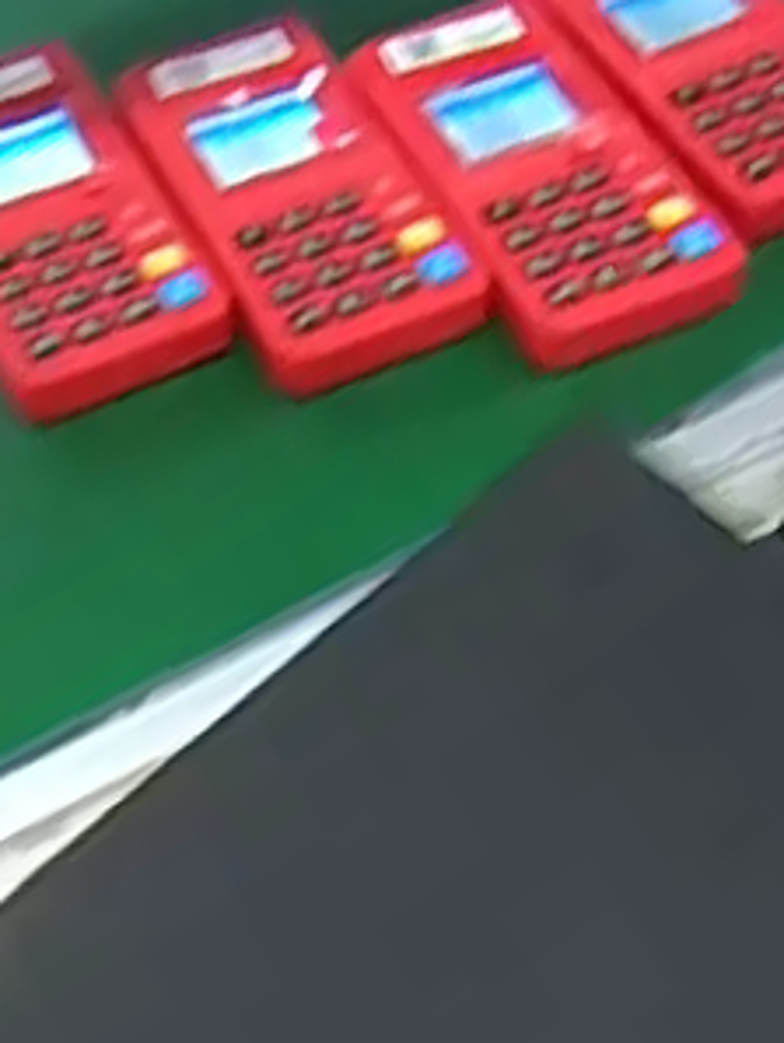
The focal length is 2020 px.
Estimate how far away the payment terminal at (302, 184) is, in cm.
54.8
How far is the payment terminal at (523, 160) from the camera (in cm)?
55.0
